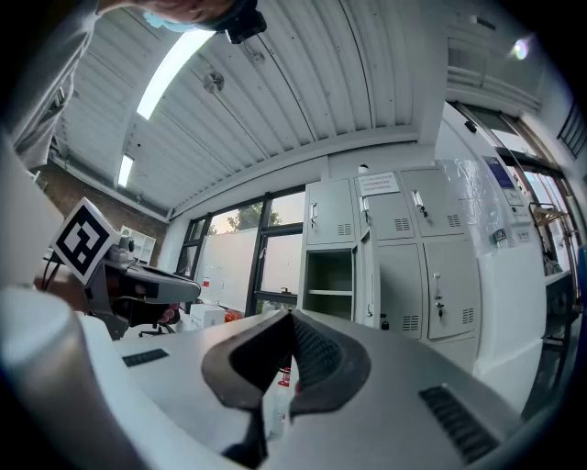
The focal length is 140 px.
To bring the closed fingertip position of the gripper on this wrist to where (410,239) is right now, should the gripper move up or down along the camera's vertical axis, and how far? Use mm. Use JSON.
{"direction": "up", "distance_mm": 47}

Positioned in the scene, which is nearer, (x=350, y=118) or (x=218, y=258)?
(x=350, y=118)

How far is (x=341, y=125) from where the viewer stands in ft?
4.516

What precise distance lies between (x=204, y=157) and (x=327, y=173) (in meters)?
1.928

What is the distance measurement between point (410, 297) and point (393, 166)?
134.6 centimetres

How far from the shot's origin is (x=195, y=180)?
2.320 meters

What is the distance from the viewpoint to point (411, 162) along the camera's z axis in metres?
1.090

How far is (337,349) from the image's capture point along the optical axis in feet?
0.181

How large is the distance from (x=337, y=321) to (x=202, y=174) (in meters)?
3.003

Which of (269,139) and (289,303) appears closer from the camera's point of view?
(289,303)

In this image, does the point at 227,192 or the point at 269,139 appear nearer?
the point at 269,139

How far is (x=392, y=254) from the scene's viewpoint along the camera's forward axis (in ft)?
1.818

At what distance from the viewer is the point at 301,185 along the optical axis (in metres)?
1.995

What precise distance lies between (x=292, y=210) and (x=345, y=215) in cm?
123.2

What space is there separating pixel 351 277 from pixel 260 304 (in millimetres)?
1223

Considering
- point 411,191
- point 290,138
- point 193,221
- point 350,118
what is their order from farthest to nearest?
1. point 193,221
2. point 290,138
3. point 350,118
4. point 411,191

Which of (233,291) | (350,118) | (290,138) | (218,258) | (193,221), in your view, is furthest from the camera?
(193,221)

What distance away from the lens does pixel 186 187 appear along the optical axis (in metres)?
2.508

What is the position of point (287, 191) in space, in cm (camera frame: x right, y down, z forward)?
(-9.7, -71.8, 207.7)

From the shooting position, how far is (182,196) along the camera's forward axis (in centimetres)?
282.1

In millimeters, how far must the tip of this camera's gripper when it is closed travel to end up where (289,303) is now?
1416

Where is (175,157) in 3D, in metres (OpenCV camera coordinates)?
(-1.972, -1.345, 1.704)

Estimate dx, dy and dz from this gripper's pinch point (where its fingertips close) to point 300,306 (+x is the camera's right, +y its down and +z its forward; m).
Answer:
(0.040, 0.289, 0.548)

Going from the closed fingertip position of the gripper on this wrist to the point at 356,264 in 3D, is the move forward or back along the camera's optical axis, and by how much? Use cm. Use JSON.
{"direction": "forward", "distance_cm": 50.2}

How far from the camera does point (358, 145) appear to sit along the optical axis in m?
1.378

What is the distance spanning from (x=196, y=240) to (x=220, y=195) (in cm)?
125.1

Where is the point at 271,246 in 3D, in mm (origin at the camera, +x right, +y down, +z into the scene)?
(-286, 113, 1797)
